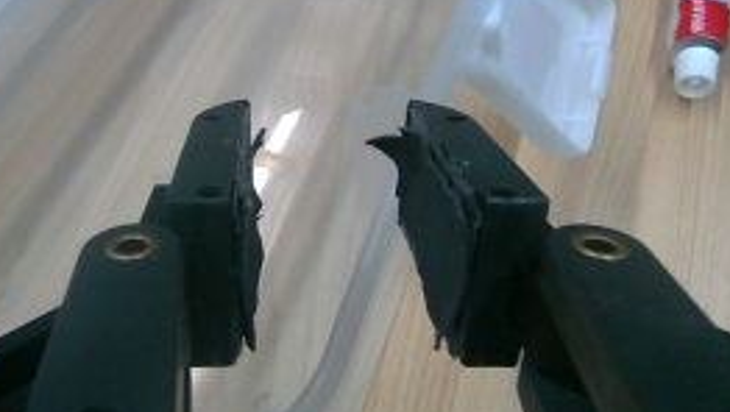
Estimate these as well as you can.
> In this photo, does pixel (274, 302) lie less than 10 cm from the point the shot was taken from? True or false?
False.
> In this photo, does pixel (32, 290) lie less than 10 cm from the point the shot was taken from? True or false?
False.
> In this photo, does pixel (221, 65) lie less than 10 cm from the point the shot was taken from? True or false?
False.
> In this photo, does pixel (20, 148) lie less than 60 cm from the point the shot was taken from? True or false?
True.
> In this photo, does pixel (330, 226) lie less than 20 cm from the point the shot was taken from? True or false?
False.
